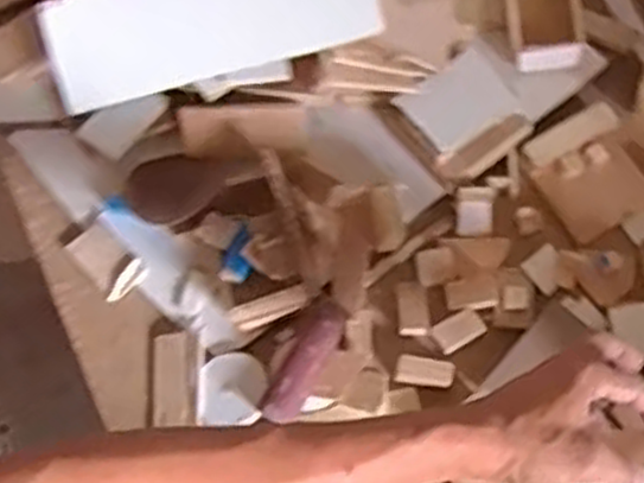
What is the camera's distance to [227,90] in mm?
731

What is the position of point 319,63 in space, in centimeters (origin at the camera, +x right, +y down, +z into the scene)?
(0.3, -13.2, 70.9)

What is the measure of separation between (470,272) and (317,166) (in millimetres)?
150

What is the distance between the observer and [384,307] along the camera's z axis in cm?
71.6

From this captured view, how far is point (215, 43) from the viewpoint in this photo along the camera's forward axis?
71.6cm

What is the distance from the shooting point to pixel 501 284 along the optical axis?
2.311ft

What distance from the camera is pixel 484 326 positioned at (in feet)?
2.237

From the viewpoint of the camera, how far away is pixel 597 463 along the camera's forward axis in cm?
48.5

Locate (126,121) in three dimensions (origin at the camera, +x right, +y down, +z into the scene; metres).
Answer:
(-0.146, -0.089, 0.743)

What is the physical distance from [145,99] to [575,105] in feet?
1.129

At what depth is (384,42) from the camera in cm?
70.3

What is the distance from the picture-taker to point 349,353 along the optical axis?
684 mm

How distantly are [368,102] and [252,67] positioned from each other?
0.099 metres

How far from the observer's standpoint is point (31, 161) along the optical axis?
77.2cm

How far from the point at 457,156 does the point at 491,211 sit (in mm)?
52

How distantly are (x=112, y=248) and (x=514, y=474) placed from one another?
1.275 ft

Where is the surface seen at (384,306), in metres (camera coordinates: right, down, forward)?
(0.053, 0.053, 0.716)

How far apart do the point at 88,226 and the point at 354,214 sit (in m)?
0.211
